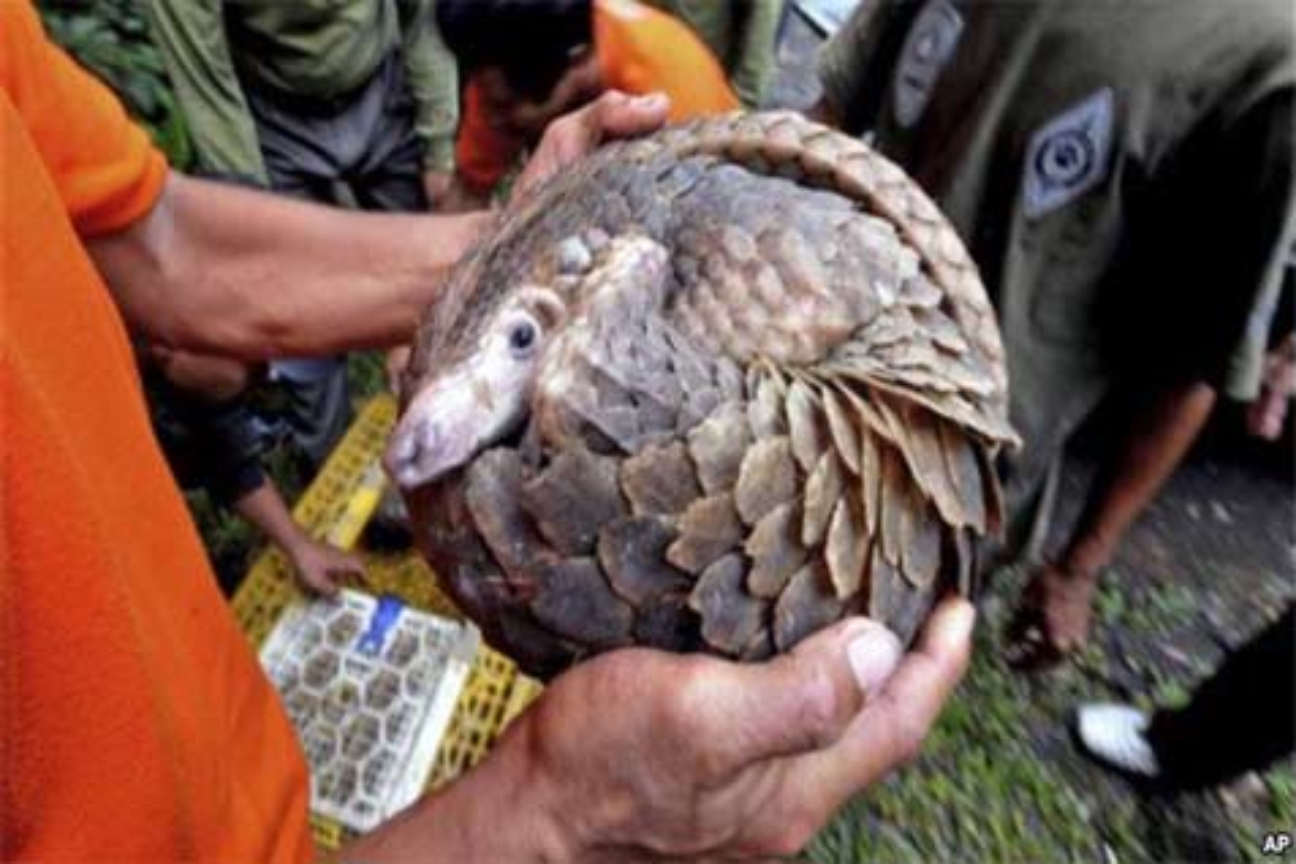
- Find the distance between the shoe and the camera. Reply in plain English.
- The camera's distance to the shoe comes out to 200 cm.
